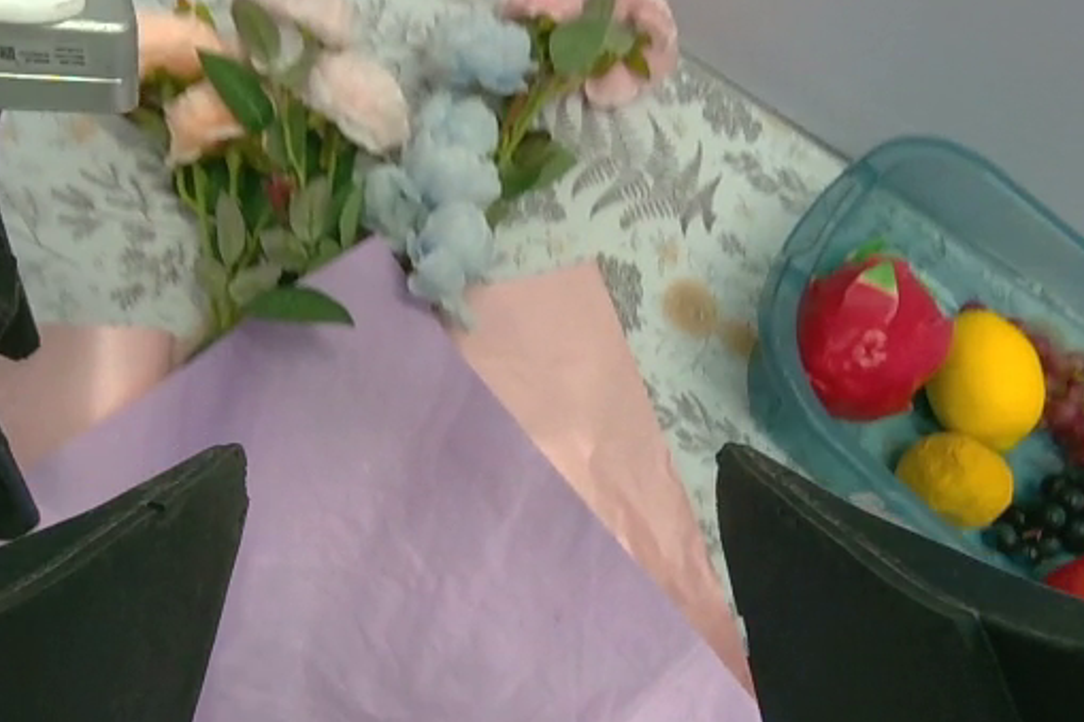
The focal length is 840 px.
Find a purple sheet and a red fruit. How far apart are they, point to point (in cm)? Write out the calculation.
Purple sheet: pixel (450, 676), depth ≈ 40.0 cm
Red fruit: pixel (876, 335), depth ≈ 46.7 cm
Gap in the image plane ≈ 28.8 cm
Depth gap = 46.7 - 40.0 = 6.7 cm
Straight-line distance = √(gap in the image plane² + depth gap²) = √(28.8² + 6.7²) = 29.6 cm
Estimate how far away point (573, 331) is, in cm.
52.0
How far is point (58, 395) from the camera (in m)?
0.347
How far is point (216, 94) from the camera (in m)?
0.451
